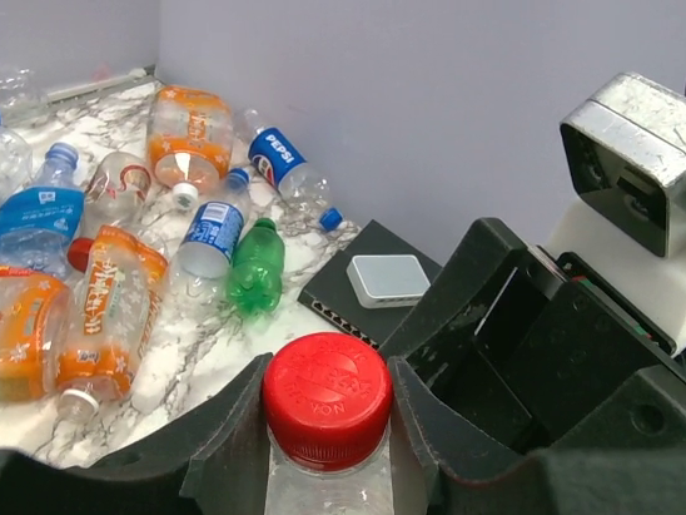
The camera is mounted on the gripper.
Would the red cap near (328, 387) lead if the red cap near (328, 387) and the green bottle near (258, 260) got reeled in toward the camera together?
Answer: yes
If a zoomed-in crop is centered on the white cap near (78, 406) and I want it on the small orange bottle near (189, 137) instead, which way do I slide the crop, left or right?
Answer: right
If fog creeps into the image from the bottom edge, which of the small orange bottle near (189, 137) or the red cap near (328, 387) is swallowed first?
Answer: the red cap
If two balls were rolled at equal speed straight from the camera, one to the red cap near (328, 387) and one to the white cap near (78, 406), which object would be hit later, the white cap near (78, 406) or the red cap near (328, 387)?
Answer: the white cap
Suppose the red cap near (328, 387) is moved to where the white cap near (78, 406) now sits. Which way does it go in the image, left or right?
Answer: left
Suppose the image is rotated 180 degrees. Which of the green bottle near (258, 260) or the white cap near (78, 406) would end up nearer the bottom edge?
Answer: the green bottle
